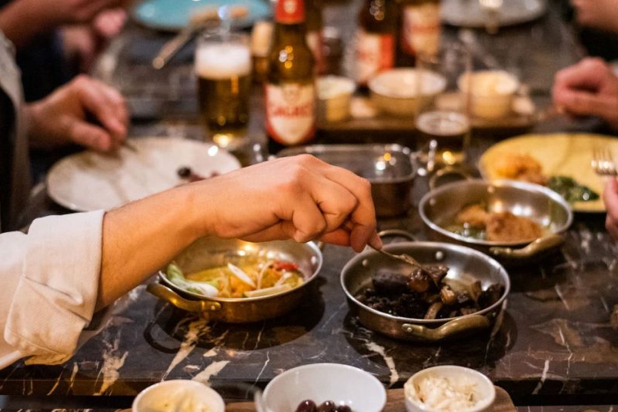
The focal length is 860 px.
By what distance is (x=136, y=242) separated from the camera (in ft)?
4.55

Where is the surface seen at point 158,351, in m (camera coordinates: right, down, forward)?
(-0.26, 0.26, 1.52)

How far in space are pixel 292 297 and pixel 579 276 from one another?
62 cm

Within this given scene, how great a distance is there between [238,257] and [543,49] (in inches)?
70.7

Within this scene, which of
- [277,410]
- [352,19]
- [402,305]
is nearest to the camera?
[277,410]

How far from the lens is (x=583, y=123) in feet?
8.30

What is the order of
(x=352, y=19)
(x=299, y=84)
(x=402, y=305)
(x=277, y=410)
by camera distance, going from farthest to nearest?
1. (x=352, y=19)
2. (x=299, y=84)
3. (x=402, y=305)
4. (x=277, y=410)

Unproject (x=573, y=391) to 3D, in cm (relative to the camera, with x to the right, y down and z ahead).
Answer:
(45, 31, 144)

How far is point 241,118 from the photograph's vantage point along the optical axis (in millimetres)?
2385

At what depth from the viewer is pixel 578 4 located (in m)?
3.24

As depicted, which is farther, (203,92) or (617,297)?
(203,92)

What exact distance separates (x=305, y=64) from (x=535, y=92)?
90 cm

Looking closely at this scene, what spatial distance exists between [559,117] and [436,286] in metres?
1.23

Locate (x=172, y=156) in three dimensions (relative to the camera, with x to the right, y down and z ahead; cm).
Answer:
(-36, -13, 228)

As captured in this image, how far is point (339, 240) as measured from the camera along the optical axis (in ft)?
4.96

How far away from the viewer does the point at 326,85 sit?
2547mm

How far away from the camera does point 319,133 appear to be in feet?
7.93

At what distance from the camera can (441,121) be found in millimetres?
2262

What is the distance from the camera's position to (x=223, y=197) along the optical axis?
1395 mm

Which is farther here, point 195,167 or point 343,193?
point 195,167

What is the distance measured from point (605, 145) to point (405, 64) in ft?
2.44

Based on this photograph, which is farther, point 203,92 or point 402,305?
point 203,92

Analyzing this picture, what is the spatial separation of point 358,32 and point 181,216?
1.46 meters
